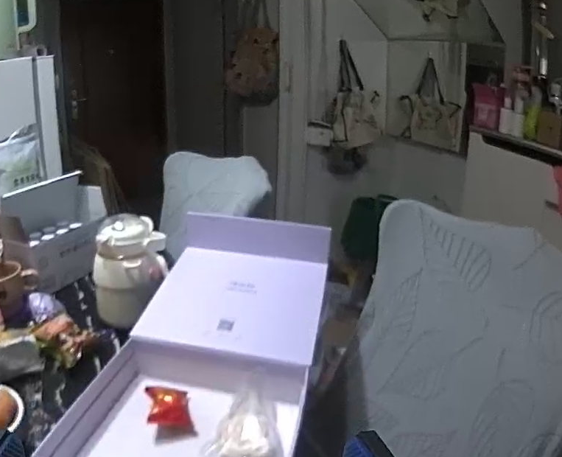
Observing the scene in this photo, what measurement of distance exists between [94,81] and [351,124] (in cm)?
246.5

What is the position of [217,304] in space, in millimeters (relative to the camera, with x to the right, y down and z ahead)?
(-82, 98, 580)

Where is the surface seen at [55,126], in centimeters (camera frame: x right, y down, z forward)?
(-56.7, -28.6, 106.0)

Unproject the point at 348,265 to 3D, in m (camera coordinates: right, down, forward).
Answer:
(0.365, 0.190, 2.417)

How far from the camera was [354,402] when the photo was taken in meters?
0.678

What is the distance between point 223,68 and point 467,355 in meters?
3.002

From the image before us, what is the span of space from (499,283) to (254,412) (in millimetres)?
379

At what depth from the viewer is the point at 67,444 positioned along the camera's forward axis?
36.9 cm

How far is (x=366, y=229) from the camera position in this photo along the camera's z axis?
2235mm

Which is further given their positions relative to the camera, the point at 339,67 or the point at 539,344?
the point at 339,67

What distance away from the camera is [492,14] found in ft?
5.191

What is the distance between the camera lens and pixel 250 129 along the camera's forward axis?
103.33 inches

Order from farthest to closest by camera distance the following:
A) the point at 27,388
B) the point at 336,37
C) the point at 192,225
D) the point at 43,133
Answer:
1. the point at 336,37
2. the point at 43,133
3. the point at 192,225
4. the point at 27,388

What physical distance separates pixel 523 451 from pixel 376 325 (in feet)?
1.020

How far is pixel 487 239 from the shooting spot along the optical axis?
0.625m

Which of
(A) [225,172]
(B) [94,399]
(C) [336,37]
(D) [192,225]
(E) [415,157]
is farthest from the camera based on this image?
(E) [415,157]

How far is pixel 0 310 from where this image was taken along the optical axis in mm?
569

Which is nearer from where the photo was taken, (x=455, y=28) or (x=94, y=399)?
(x=94, y=399)

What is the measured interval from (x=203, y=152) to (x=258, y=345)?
3.224 meters

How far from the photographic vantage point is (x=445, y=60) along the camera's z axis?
8.058 ft

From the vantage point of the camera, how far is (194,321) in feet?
1.792

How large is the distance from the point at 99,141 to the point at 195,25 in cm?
131.4

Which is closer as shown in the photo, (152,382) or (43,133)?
(152,382)
